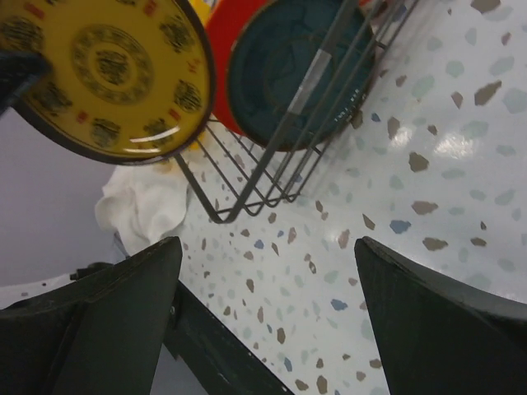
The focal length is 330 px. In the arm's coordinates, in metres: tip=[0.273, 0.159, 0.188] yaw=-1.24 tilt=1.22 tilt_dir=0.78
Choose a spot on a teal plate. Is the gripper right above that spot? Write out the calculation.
Teal plate: at (275, 49)
Where the gripper would land: (430, 243)
Gap right in the picture ≈ -0.065 m
Gap up in the picture ≈ 0.155 m
Picture right, in the arm's axes = (cos(yaw), sin(yaw)) = (cos(-1.24), sin(-1.24)) = (0.325, -0.946)
Picture up, in the arm's axes = (-sin(yaw), cos(yaw)) = (0.946, 0.325)
Move = gap right · picture right + gap up · picture up = -0.065 · (0.325, -0.946) + 0.155 · (0.946, 0.325) = (0.126, 0.112) m
Target = tip + move = (0.273, 0.159) + (0.126, 0.112) = (0.399, 0.271) m
Distance to move = √(0.126² + 0.112²) = 0.169 m
Lined up (within 0.02 m)? 0.169 ≥ 0.02, so no
